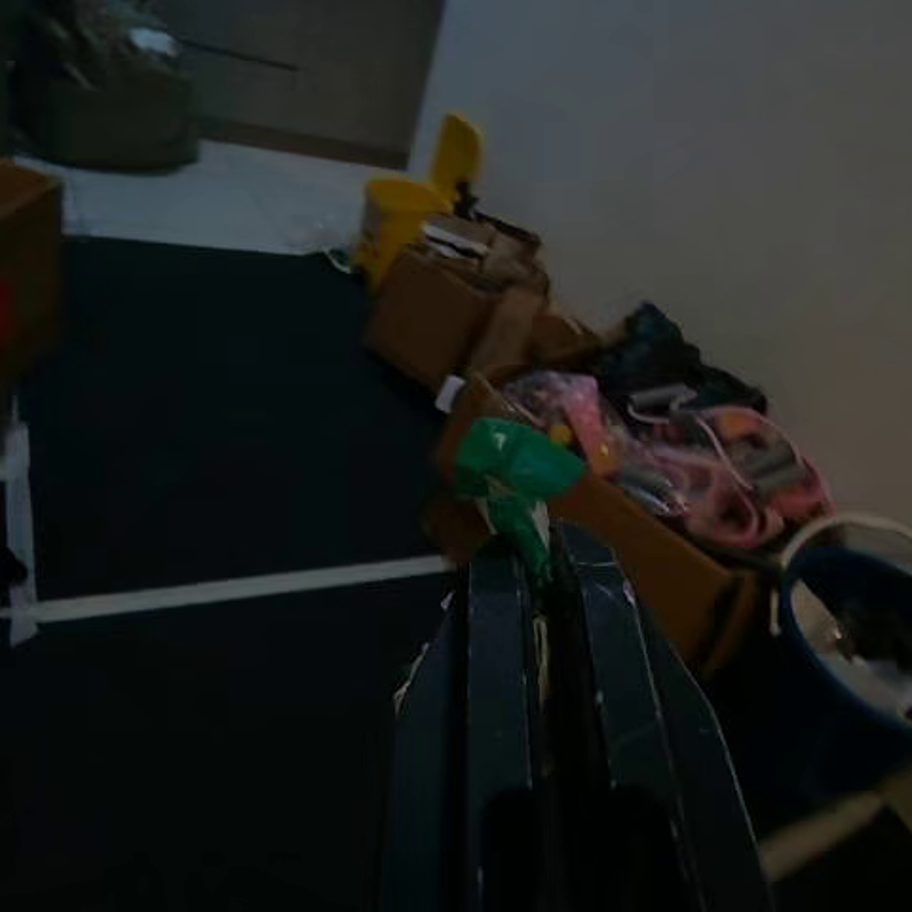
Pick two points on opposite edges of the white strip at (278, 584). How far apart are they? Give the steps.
Actual size ≈ 60.0 cm
Opposite edges: (3, 617), (448, 564)
Size in the image = √((448 − 3)² + (617 − 564)²) = 448 px
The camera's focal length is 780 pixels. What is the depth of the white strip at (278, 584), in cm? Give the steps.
Distance from the camera = focal length × actual size / size in the image = 780 × 60.0 / 448 = 104.5 cm
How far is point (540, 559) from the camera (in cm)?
9.0
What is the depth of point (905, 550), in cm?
104.2
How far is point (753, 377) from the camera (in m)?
1.252
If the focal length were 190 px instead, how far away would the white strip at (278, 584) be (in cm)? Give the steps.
Distance from the camera = focal length × actual size / size in the image = 190 × 60.0 / 448 = 25.4 cm
